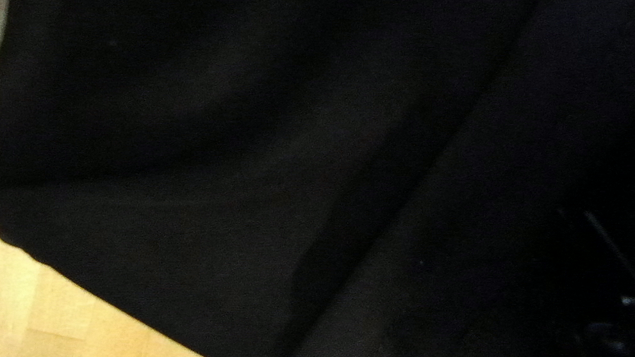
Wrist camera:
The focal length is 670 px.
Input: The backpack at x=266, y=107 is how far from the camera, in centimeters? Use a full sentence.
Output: In this image, the depth of the backpack at x=266, y=107 is roughly 20.9 centimeters.
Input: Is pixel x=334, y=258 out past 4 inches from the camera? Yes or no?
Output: yes
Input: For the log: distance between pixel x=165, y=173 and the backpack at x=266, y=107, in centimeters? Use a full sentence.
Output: The direct distance between pixel x=165, y=173 and the backpack at x=266, y=107 works out to 4.2 centimeters.
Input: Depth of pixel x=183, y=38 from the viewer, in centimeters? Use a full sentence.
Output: The camera sees pixel x=183, y=38 at a depth of 20.9 centimeters.
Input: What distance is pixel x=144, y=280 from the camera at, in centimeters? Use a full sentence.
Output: In camera coordinates, pixel x=144, y=280 has a depth of 24.5 centimeters.
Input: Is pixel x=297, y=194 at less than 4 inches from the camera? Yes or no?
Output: no
